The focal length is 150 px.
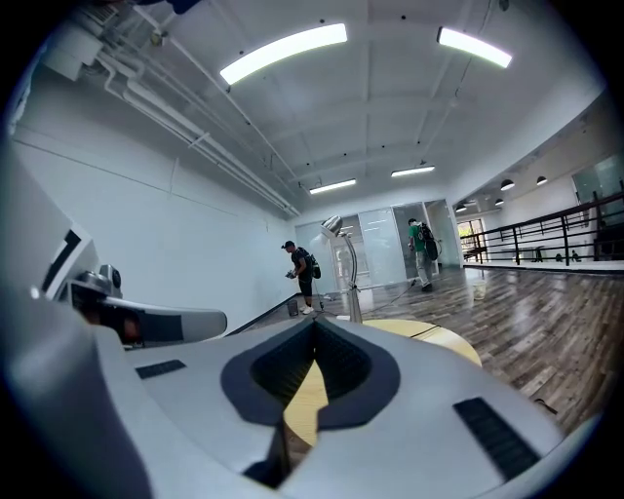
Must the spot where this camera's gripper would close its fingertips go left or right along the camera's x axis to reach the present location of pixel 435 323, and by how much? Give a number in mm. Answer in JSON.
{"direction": "right", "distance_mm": 1642}

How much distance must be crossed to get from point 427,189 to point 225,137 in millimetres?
6023

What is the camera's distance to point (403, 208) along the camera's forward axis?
4.351 m

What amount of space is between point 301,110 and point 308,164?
71.13 inches

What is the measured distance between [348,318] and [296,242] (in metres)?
3.626

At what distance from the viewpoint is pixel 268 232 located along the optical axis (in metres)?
4.036

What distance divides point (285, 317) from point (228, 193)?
2.930 meters

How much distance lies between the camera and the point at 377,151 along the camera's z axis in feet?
11.823

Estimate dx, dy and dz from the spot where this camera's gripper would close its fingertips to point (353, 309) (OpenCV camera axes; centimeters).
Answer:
(13.5, 14.7, 32.4)

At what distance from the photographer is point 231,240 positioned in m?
2.684

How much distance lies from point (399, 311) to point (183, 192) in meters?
4.044

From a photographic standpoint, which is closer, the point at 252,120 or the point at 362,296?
the point at 252,120

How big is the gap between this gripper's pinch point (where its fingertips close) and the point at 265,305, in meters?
3.484

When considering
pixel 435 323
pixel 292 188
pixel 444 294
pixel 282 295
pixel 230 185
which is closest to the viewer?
pixel 435 323

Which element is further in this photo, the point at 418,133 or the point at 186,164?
the point at 418,133

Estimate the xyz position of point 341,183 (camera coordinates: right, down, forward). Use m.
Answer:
(0.778, -1.642, 3.690)

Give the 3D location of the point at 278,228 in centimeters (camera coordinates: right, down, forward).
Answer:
(-108.8, -54.7, 461.8)

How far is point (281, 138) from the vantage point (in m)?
2.802

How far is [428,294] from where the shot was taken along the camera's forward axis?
252.6cm

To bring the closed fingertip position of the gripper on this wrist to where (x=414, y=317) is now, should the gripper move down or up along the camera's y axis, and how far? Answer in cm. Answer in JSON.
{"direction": "down", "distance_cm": 101.9}

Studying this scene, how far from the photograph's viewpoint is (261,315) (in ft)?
9.613

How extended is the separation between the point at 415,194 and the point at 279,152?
447.5 cm

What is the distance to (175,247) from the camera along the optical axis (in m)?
1.599

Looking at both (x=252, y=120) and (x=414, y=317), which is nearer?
(x=414, y=317)

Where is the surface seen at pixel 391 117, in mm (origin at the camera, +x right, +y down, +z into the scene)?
(1820, -2955, 2500)

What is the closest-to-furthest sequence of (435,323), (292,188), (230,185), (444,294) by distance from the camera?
(435,323) → (444,294) → (230,185) → (292,188)

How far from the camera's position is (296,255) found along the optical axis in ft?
10.059
